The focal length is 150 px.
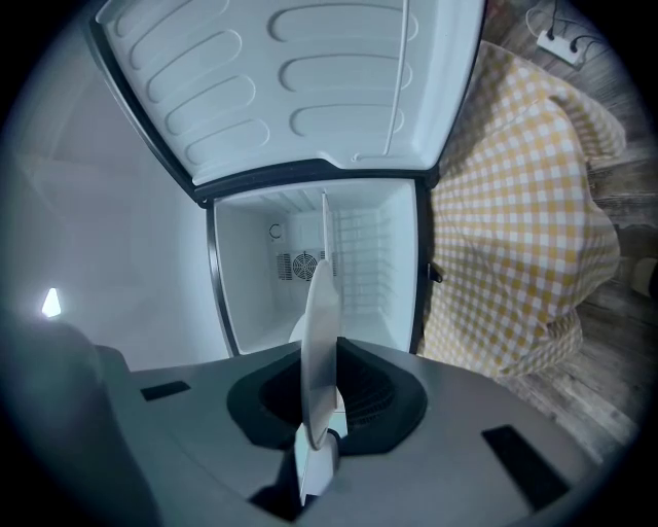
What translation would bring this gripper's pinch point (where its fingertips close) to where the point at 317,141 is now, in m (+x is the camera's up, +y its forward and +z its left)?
(0.219, 0.074, 0.008)

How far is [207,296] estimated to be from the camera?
1.321m

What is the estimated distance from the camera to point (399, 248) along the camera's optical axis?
0.343 meters

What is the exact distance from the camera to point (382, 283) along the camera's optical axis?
0.481m

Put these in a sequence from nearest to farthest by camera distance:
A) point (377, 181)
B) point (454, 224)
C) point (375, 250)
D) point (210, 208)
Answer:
1. point (454, 224)
2. point (377, 181)
3. point (210, 208)
4. point (375, 250)

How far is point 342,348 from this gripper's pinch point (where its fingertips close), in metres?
0.021

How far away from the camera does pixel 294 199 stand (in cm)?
33.0

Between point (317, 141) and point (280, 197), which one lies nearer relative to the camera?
point (317, 141)

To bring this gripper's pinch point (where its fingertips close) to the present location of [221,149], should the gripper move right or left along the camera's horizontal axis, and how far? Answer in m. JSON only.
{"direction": "left", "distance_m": 0.153}

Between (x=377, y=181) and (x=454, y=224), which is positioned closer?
(x=454, y=224)

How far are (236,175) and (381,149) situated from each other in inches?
8.66

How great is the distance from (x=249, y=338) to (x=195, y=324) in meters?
1.743

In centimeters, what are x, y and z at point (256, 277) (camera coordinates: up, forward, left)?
(-4.2, 44.0, 21.5)

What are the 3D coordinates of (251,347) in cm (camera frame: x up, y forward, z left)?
(-21.9, 35.3, 20.1)

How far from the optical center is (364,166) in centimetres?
16.9

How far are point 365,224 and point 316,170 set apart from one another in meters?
0.290

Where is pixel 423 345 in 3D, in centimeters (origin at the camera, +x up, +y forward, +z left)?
(-19.4, 31.1, -22.4)

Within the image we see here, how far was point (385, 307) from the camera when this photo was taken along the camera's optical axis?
0.470 meters

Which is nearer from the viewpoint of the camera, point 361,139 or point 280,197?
point 361,139

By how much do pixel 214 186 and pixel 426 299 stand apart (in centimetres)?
48.1

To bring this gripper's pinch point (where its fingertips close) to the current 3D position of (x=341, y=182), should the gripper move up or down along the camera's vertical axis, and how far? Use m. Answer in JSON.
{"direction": "up", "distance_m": 0.200}

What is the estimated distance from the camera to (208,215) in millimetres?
290

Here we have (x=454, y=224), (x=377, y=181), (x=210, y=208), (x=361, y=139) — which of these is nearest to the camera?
(x=361, y=139)

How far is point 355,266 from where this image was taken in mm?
496

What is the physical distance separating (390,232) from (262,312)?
443 millimetres

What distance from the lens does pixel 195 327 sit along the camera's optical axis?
1408 millimetres

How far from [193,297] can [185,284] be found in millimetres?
182
